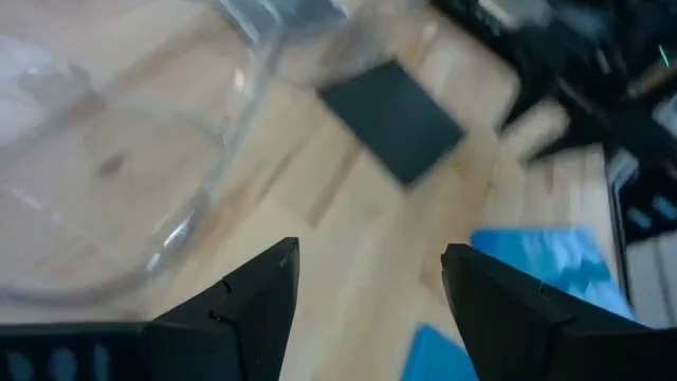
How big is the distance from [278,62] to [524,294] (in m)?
0.338

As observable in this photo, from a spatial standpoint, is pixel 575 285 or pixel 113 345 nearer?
pixel 113 345

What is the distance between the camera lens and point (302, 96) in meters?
0.341

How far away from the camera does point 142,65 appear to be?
0.925 ft

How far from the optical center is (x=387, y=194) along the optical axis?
316 millimetres

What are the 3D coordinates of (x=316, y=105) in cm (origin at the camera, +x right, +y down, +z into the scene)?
(-2.5, -8.9, 34.2)

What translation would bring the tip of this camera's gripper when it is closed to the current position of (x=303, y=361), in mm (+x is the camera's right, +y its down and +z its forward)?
(-35, 89, 111)

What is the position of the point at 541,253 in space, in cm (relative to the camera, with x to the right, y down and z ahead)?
(18.7, 5.5, 31.9)

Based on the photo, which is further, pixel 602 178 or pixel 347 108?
pixel 602 178

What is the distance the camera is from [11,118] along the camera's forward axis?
0.702 feet

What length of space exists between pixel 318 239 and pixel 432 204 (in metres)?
0.125

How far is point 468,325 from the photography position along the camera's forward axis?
0.089 m

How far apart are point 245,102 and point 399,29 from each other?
275mm

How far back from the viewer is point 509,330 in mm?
71

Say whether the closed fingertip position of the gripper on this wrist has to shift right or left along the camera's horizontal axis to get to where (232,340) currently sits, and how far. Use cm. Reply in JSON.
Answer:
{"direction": "left", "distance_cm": 2.8}

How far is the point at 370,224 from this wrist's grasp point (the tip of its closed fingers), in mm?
185

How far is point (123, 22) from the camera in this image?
29.5 cm

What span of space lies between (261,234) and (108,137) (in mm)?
126

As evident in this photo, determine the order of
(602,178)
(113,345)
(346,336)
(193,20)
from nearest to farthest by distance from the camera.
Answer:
(113,345) < (346,336) < (193,20) < (602,178)

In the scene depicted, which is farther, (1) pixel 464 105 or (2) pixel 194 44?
(1) pixel 464 105

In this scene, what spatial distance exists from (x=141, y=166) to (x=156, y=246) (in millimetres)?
60

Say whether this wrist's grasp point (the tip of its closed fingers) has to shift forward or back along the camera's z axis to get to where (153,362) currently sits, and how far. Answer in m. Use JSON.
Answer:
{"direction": "back", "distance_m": 0.073}

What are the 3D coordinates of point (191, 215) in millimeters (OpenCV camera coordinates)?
(-103, 14, 234)

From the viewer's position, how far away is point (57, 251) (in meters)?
0.189

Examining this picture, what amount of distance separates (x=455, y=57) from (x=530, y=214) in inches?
9.96

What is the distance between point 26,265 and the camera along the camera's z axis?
180 mm

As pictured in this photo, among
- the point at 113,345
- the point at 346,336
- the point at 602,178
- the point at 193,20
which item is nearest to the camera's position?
the point at 113,345
